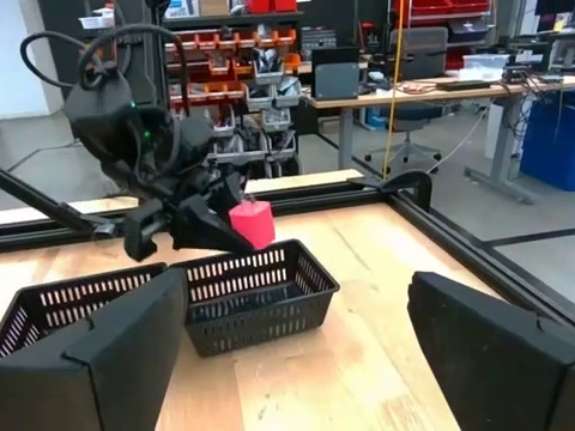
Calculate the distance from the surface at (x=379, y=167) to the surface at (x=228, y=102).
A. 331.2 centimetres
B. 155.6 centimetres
B
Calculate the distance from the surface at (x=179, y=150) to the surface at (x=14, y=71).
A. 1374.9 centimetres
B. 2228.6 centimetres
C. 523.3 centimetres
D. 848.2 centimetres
C
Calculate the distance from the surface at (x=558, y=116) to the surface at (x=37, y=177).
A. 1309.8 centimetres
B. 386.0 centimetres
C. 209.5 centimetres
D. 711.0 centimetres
B
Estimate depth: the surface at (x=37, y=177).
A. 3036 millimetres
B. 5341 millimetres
A
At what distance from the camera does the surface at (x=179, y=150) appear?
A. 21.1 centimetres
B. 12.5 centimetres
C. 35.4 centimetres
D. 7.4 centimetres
C
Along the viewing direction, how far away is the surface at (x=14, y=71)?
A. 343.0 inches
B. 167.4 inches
B
